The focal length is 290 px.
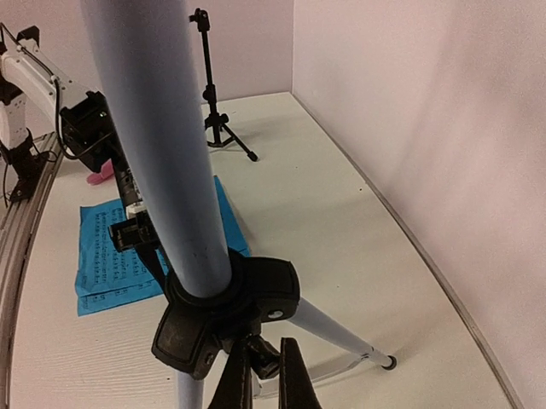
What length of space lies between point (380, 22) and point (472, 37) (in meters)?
0.20

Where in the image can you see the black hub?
(226, 315)

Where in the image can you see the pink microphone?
(101, 173)

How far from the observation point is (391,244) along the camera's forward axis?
1.526 ft

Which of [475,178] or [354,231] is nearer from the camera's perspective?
[475,178]

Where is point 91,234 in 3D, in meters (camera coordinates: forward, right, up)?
(0.486, -0.332, -0.056)

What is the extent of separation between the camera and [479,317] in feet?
1.14

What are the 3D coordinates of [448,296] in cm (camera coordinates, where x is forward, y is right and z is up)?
(40.3, 29.8, -15.0)

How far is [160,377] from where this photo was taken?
319 millimetres

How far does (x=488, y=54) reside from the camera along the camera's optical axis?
253mm

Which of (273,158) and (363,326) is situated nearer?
(363,326)

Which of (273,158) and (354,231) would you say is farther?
(273,158)

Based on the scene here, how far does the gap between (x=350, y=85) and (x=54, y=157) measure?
79.6 cm

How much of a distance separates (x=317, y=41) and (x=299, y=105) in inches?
8.18

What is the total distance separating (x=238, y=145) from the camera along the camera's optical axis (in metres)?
0.68

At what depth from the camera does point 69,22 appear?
1.763 feet

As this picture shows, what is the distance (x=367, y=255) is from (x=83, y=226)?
52.9cm

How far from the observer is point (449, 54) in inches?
12.32

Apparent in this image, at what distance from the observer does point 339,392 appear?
307 mm
